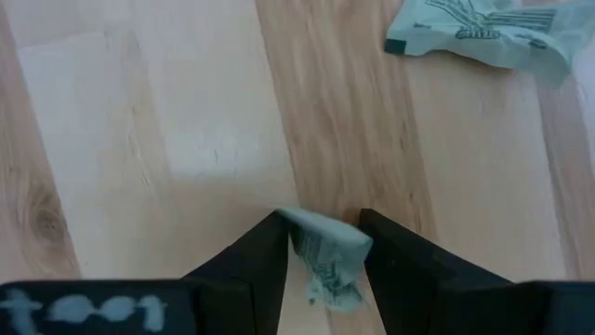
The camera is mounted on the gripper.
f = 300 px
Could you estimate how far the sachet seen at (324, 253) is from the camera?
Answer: around 94mm
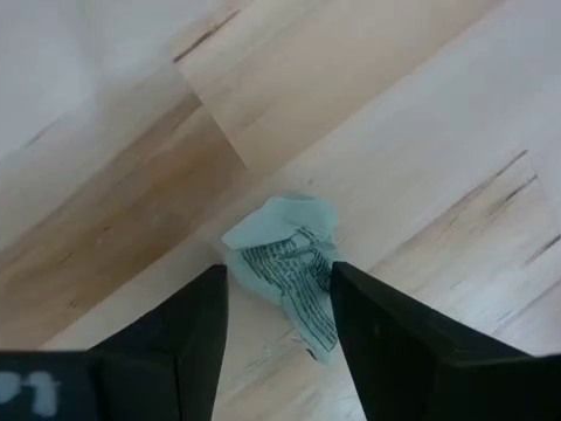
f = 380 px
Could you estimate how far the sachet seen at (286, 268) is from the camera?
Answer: around 104mm
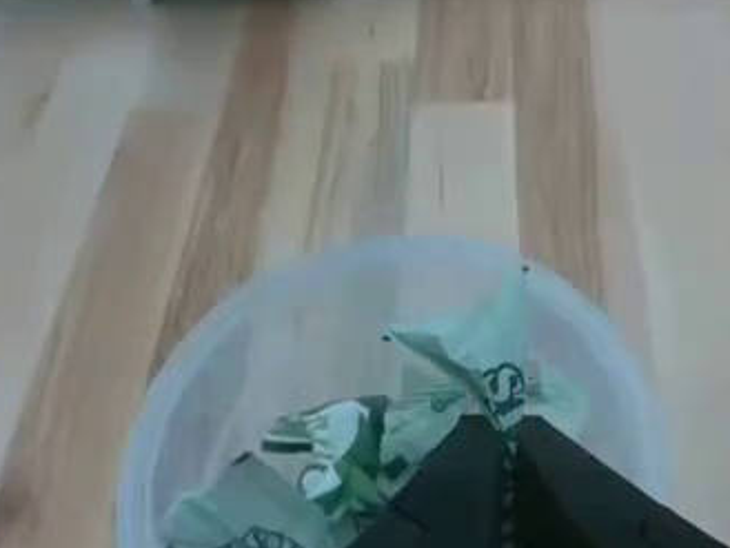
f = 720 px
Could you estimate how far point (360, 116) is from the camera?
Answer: around 322mm
